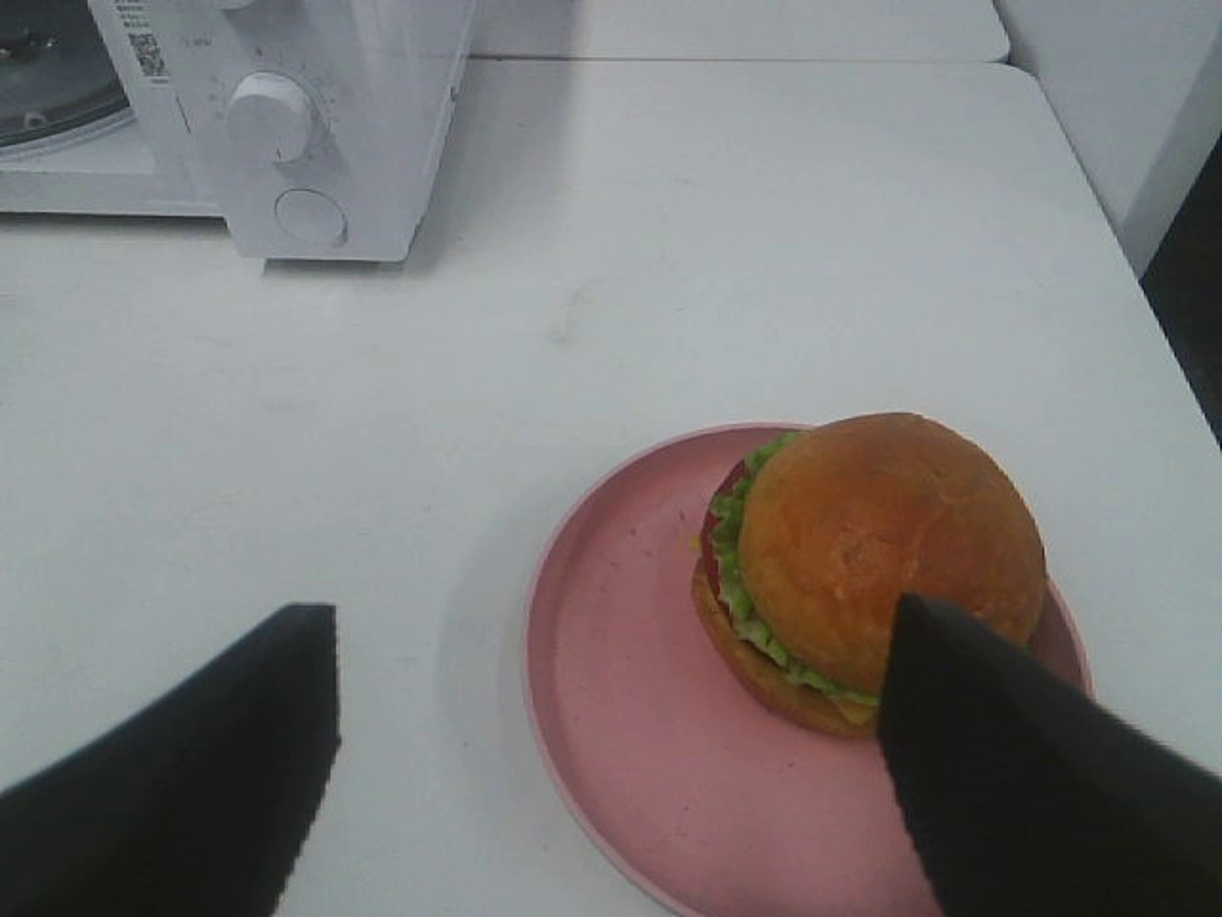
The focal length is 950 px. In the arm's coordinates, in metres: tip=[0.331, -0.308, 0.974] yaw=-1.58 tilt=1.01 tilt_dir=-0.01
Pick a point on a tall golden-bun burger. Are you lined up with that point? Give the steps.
Tall golden-bun burger: at (850, 514)
Where the gripper would land if it went straight down: below the image
Error right in the image ≈ 0.081 m
Error up in the image ≈ 0.111 m
Image right, in the arm's axes = (cos(yaw), sin(yaw)) = (cos(-1.58), sin(-1.58)) = (-0.009, -1.000)
Image up, in the arm's axes = (-sin(yaw), cos(yaw)) = (1.000, -0.009)
Move = error right × image right + error up × image up = 0.081 × (-0.009, -1.000) + 0.111 × (1.000, -0.009) = (0.110, -0.082) m
New position = tip + move = (0.331, -0.308) + (0.110, -0.082) = (0.441, -0.390) m
Distance to move = √(0.110² + (-0.082)²) = 0.137 m
Lined up (within 0.02 m)? 0.137 ≥ 0.02, so no
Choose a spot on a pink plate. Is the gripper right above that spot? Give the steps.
Pink plate: at (736, 812)
Where the gripper would land if it went straight down: below the image
Error right in the image ≈ 0.050 m
Error up in the image ≈ 0.046 m
Image right, in the arm's axes = (cos(yaw), sin(yaw)) = (cos(-1.58), sin(-1.58)) = (-0.009, -1.000)
Image up, in the arm's axes = (-sin(yaw), cos(yaw)) = (1.000, -0.009)
Move = error right × image right + error up × image up = 0.050 × (-0.009, -1.000) + 0.046 × (1.000, -0.009) = (0.046, -0.050) m
New position = tip + move = (0.331, -0.308) + (0.046, -0.050) = (0.377, -0.358) m
Distance to move = √(0.046² + (-0.050)²) = 0.068 m
Lined up (within 0.02 m)? 0.068 ≥ 0.02, so no
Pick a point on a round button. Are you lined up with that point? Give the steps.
Round button: at (312, 218)
Where the gripper would land if it went straight down: below the image
Error right in the image ≈ -0.147 m
Error up in the image ≈ 0.337 m
Image right, in the arm's axes = (cos(yaw), sin(yaw)) = (cos(-1.58), sin(-1.58)) = (-0.009, -1.000)
Image up, in the arm's axes = (-sin(yaw), cos(yaw)) = (1.000, -0.009)
Move = error right × image right + error up × image up = -0.147 × (-0.009, -1.000) + 0.337 × (1.000, -0.009) = (0.338, 0.144) m
New position = tip + move = (0.331, -0.308) + (0.338, 0.144) = (0.669, -0.164) m
Distance to move = √(0.338² + 0.144²) = 0.367 m
Lined up (within 0.02 m)? 0.367 ≥ 0.02, so no
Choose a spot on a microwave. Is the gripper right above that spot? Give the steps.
Microwave: at (291, 119)
Where the gripper would land if it went straight down: below the image
Error right in the image ≈ -0.138 m
Error up in the image ≈ 0.325 m
Image right, in the arm's axes = (cos(yaw), sin(yaw)) = (cos(-1.58), sin(-1.58)) = (-0.009, -1.000)
Image up, in the arm's axes = (-sin(yaw), cos(yaw)) = (1.000, -0.009)
Move = error right × image right + error up × image up = -0.138 × (-0.009, -1.000) + 0.325 × (1.000, -0.009) = (0.326, 0.135) m
New position = tip + move = (0.331, -0.308) + (0.326, 0.135) = (0.657, -0.173) m
Distance to move = √(0.326² + 0.135²) = 0.353 m
Lined up (within 0.02 m)? 0.353 ≥ 0.02, so no
